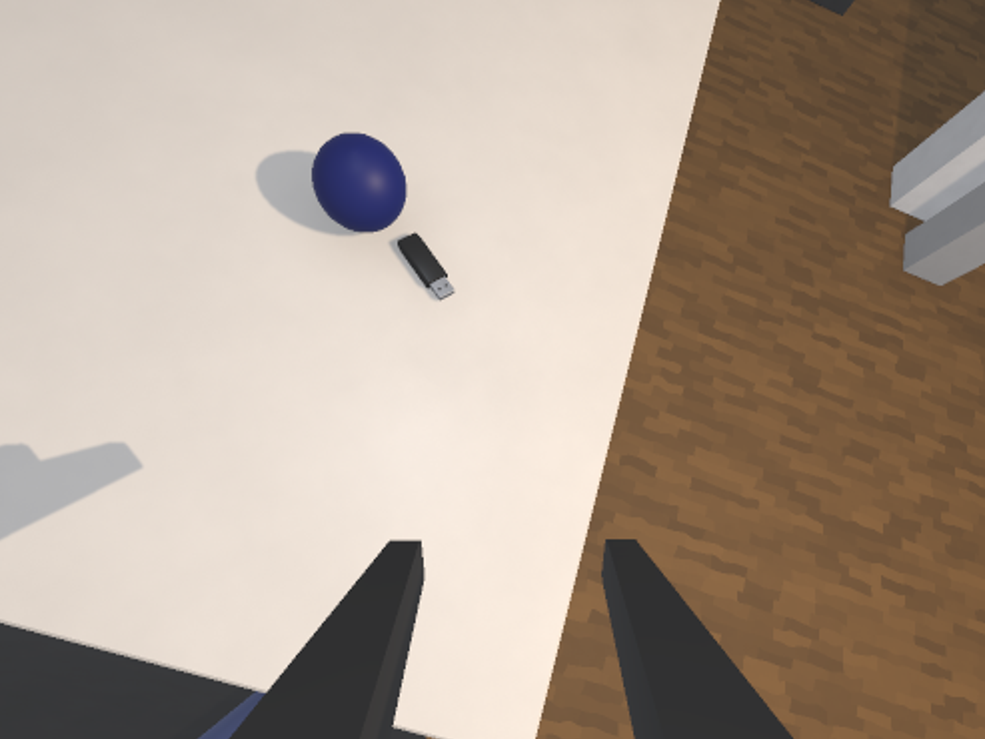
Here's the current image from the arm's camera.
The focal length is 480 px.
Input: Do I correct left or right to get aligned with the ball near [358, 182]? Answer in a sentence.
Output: It's left for the ball near [358, 182].
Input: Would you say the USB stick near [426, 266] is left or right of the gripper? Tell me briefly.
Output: From what I can see, left.
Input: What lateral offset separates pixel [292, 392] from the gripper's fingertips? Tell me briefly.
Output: 5.3 inches to the left, roughly.
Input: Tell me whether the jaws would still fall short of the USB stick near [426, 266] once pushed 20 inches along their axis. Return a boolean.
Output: false
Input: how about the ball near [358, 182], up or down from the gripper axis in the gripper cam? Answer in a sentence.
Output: Go up.
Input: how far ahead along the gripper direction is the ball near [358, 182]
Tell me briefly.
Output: 8.9 inches ahead.
